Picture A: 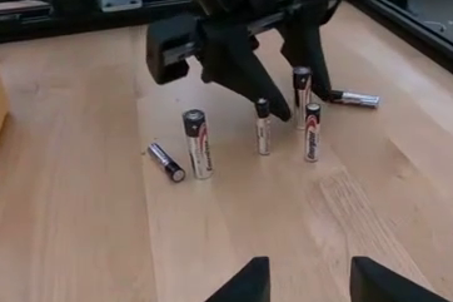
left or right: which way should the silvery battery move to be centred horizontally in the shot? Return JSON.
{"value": "left"}
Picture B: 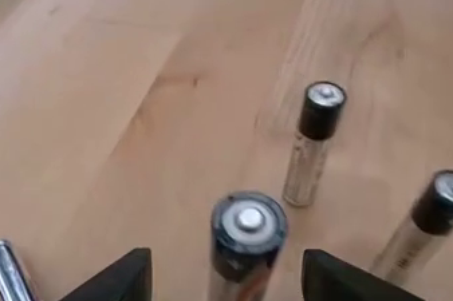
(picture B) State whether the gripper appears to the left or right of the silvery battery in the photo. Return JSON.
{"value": "right"}
